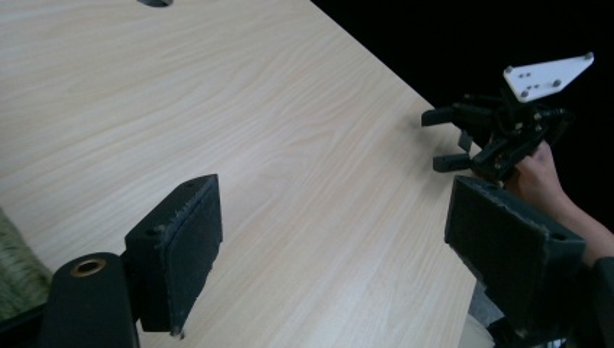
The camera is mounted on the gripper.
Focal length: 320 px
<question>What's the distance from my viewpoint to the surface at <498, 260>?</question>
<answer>7.6 cm.</answer>
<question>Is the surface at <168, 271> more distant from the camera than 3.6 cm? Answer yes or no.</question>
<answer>Yes.</answer>
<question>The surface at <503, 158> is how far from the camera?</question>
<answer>36.1 cm.</answer>
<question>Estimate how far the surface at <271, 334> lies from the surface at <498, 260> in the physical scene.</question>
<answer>20.6 cm.</answer>
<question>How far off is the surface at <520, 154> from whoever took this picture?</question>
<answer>36.0 cm.</answer>
